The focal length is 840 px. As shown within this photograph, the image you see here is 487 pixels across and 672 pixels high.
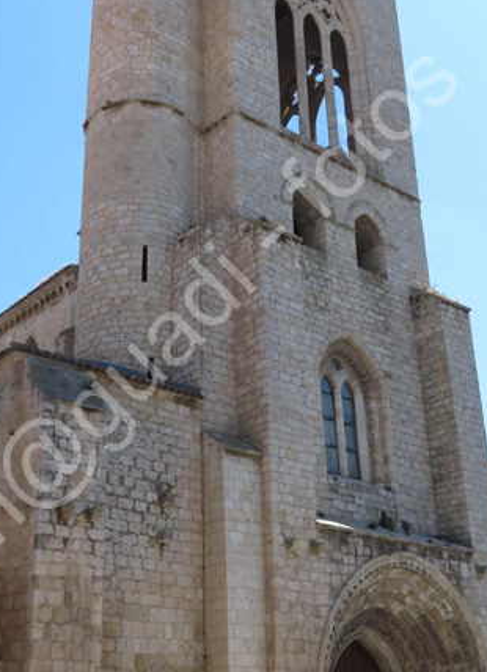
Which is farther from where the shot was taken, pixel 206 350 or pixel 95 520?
pixel 206 350

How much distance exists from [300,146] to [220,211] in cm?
325

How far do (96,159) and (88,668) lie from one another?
12.0m

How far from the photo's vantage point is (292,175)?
20.3m

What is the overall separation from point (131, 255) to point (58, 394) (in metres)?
5.60

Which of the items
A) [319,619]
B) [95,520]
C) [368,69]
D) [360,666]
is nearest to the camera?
[95,520]

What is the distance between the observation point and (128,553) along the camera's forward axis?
555 inches

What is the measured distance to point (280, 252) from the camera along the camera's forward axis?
17.5 metres

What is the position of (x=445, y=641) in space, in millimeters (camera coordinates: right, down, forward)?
(4301, 6531, 18177)

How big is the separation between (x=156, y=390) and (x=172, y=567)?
318 centimetres

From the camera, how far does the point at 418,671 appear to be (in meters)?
18.5

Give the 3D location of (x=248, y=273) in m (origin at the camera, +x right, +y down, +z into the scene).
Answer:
(0.10, -1.26, 17.08)

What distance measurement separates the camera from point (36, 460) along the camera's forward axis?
1292cm

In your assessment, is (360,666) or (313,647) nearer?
(313,647)

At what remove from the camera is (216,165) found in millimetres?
19907

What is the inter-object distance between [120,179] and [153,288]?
289cm

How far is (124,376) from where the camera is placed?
15.3 m

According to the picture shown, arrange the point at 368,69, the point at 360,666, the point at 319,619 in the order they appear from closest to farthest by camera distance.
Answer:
the point at 319,619, the point at 360,666, the point at 368,69

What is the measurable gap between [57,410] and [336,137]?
13010 mm

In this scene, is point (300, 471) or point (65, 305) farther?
point (65, 305)

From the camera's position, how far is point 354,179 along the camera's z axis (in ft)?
72.0

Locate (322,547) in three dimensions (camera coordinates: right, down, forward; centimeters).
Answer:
(146, 392, 1564)

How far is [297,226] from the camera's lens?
68.8 ft
